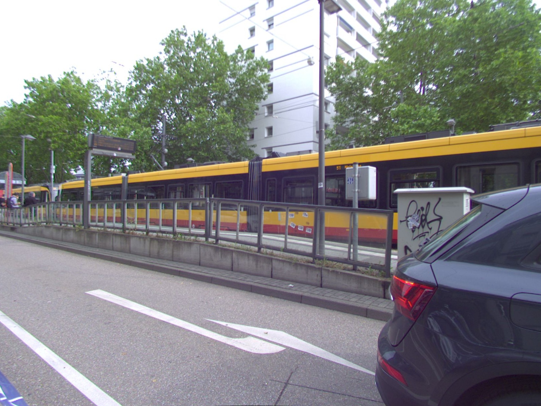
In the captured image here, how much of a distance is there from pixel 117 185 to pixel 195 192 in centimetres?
585

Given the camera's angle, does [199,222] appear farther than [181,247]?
Yes

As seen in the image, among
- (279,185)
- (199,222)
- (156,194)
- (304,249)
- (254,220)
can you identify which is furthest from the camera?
(156,194)

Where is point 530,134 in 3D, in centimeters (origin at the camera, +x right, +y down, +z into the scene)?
(637, -163, 857)

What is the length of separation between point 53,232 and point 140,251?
6.32m

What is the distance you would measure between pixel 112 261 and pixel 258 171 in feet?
23.3

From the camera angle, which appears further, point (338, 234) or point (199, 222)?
point (199, 222)

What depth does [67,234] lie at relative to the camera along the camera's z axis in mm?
11815

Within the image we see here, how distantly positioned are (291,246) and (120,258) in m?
4.65

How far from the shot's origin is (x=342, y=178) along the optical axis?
45.6 ft

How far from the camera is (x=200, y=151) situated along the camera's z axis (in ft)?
134

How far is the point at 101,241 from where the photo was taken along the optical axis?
10.1 metres

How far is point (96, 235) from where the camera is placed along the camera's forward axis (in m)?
10.3

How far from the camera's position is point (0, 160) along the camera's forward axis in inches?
2135

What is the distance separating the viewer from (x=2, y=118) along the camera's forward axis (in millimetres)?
49452

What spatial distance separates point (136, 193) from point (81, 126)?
22803 millimetres

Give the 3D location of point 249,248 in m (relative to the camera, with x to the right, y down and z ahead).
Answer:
(-0.41, 0.86, 6.58)

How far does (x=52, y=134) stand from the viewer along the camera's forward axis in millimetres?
38396

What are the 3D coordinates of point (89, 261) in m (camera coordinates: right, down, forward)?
(-4.91, 1.53, 8.95)

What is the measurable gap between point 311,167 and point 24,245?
11181mm

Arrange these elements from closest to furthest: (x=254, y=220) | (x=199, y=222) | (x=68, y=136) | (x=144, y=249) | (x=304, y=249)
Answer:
(x=304, y=249) < (x=144, y=249) < (x=254, y=220) < (x=199, y=222) < (x=68, y=136)

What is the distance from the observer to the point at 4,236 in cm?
1536
